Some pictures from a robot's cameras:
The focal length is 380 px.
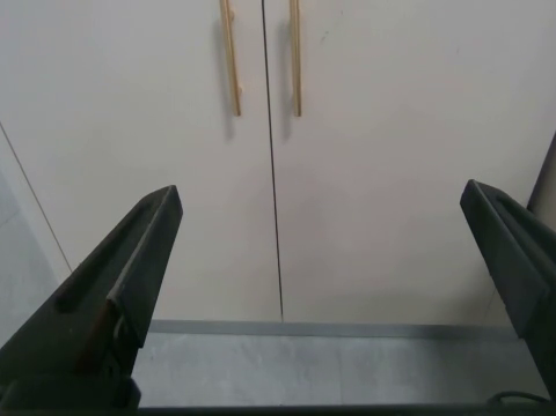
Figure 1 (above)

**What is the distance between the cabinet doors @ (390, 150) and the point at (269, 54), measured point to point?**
20 cm

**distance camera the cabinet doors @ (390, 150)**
52 cm

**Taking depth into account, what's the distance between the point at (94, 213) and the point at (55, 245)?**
11 cm

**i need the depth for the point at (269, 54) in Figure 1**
46 cm

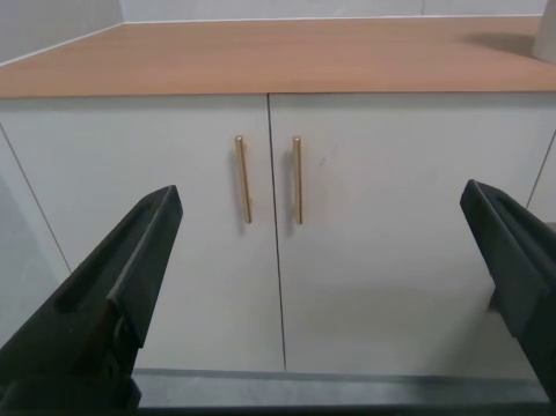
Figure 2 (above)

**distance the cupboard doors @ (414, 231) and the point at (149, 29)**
72 cm

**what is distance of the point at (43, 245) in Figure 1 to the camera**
66 cm

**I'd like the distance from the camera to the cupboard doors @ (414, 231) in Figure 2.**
59 cm

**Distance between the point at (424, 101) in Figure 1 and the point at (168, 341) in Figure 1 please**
70 cm

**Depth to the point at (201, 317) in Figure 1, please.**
74 cm

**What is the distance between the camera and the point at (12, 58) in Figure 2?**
61 cm

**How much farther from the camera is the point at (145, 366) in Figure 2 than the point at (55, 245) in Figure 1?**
19 cm

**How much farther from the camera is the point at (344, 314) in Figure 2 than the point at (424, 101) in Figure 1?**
23 cm

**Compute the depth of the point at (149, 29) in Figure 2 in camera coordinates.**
86 cm

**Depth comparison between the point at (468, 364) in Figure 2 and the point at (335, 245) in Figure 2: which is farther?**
the point at (468, 364) in Figure 2

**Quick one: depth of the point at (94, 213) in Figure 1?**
61 cm

